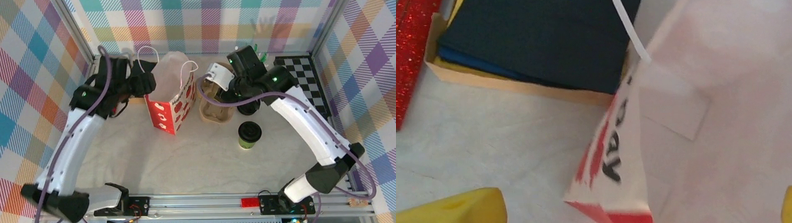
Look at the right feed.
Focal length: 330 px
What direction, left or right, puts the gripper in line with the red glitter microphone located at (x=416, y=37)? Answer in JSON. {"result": "left"}
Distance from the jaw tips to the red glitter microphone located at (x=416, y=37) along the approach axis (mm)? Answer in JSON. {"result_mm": 268}
